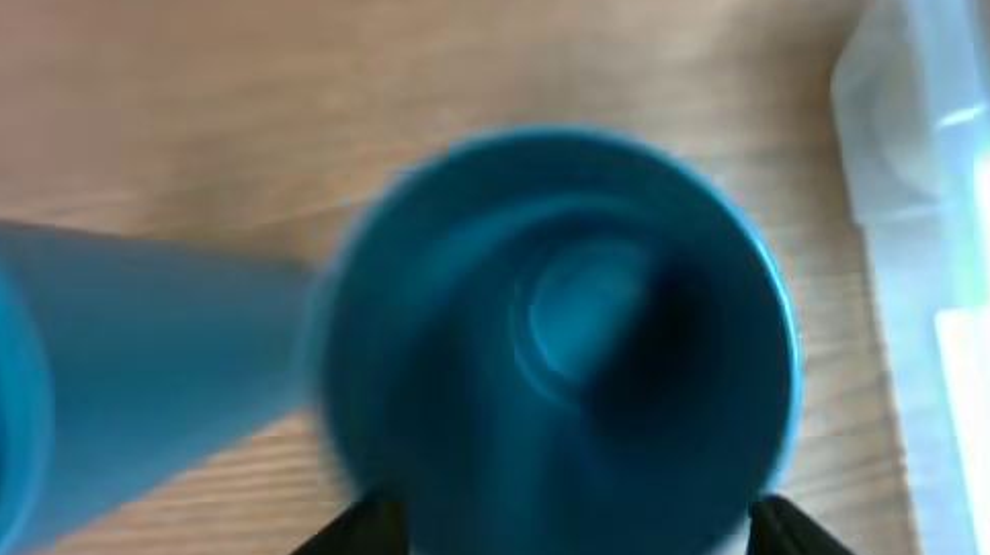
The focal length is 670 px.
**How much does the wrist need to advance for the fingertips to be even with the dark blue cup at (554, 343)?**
16.7 centimetres

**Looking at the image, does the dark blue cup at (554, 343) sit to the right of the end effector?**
No

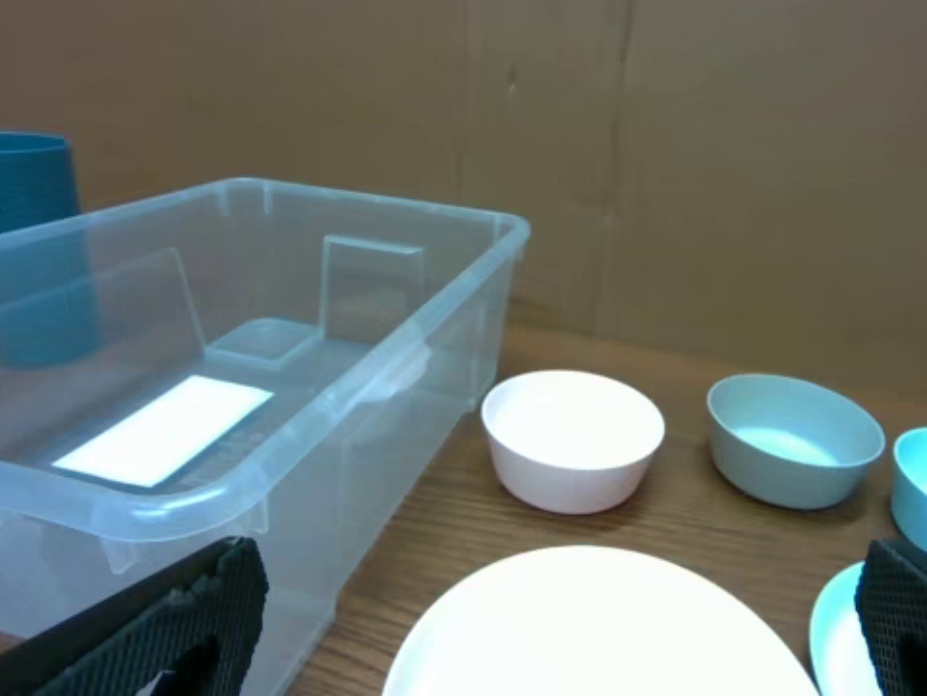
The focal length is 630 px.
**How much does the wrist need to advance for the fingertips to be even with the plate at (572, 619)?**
14.9 centimetres

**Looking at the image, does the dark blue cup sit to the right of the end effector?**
No

